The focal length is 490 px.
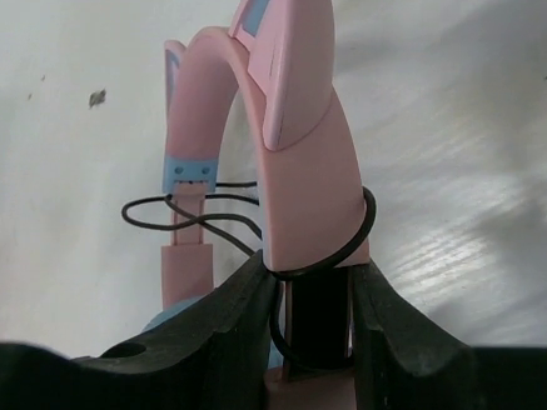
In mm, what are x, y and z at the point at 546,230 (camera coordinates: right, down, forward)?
(95, 9, 162)

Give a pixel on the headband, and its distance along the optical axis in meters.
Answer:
[297, 153], 0.125 meters

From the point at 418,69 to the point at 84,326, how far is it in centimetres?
37.2

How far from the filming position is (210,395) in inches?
2.81

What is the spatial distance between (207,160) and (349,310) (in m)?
0.15

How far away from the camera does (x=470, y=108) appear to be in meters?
0.18

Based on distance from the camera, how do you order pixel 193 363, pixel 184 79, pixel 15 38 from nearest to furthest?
pixel 193 363 → pixel 184 79 → pixel 15 38

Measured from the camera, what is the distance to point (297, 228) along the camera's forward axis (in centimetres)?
12.4

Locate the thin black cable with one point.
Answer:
[354, 238]

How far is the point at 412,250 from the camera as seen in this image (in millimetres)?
202

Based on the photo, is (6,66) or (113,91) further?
(6,66)

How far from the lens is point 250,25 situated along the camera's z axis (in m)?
0.14

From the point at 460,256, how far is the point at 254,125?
0.348 feet

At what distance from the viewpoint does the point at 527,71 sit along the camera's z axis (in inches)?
6.45

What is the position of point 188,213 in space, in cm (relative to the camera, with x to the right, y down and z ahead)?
(-4.5, 0.4, 27.0)

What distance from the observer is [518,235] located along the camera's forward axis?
16.9 cm

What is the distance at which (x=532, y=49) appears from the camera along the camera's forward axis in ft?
0.53

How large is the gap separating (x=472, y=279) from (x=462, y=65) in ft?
0.27

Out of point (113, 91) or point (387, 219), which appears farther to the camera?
point (113, 91)
